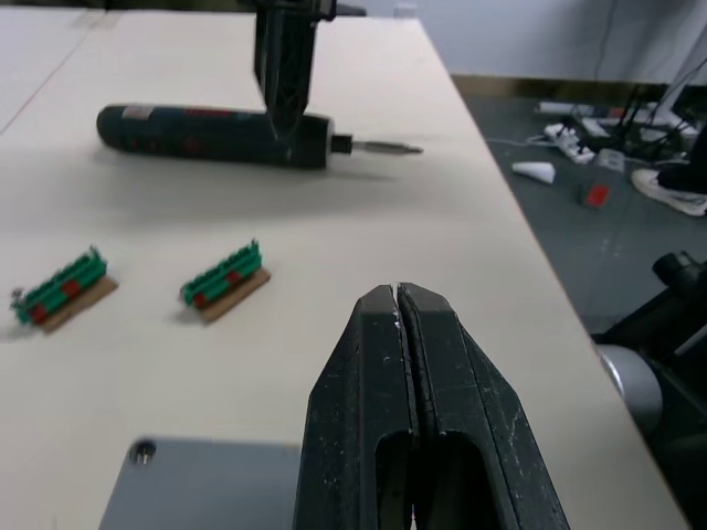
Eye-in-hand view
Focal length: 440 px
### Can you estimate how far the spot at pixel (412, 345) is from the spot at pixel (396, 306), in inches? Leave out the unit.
0.4

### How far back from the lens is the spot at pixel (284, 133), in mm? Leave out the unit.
261

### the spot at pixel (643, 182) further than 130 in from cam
no

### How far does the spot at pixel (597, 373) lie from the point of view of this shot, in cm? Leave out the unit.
19.7

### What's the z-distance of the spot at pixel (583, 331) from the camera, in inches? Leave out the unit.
8.4

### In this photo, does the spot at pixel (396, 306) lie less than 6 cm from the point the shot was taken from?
no

